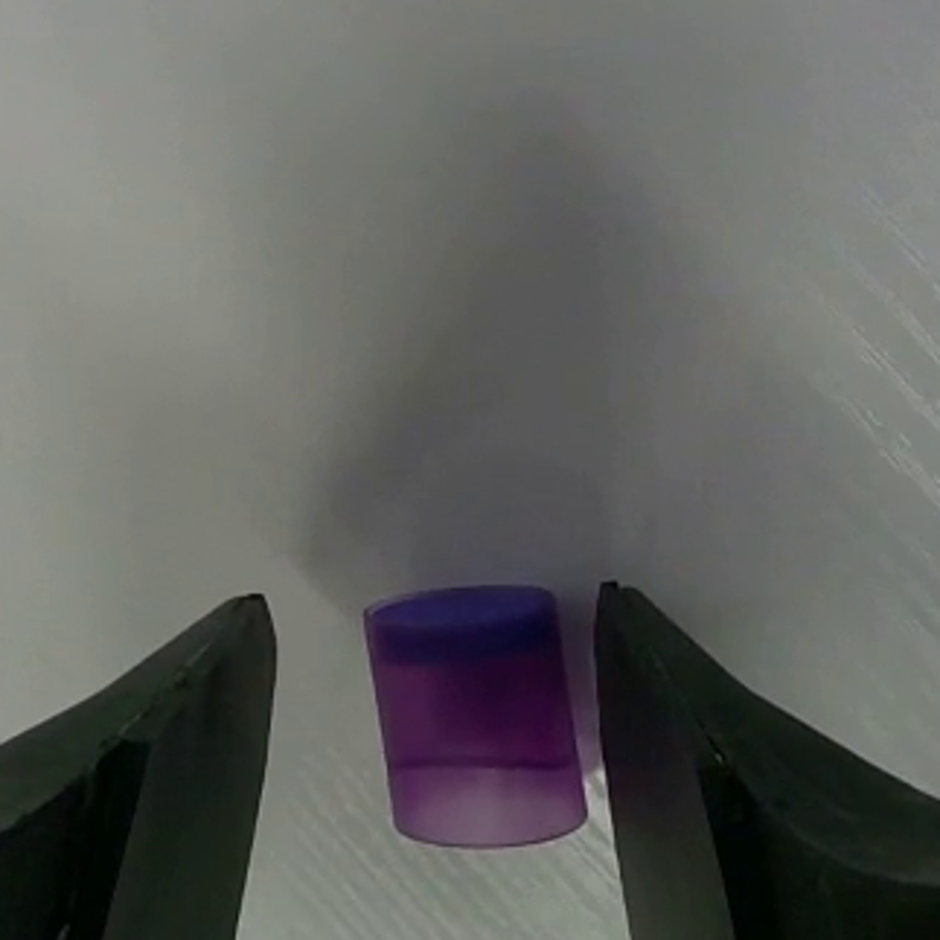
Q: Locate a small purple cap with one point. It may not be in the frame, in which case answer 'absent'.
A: (475, 717)
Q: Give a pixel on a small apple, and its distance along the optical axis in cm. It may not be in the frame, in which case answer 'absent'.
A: absent
